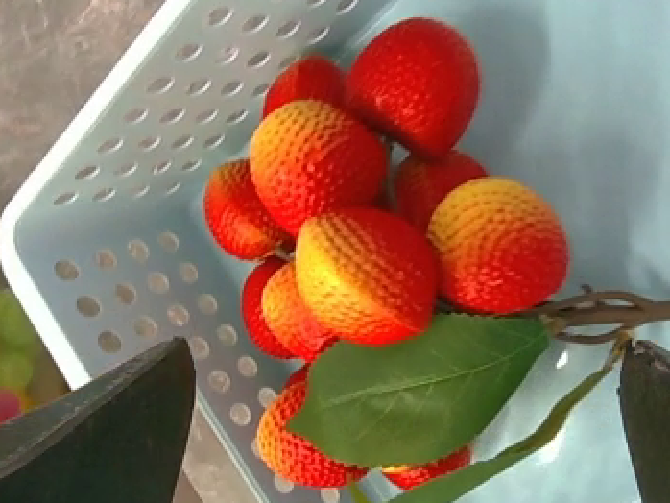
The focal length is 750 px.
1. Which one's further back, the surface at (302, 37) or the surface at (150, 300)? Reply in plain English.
I think the surface at (150, 300).
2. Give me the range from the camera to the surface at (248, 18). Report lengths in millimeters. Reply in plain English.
220 mm or so.
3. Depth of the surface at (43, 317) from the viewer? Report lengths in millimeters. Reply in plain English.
Depth: 256 mm.
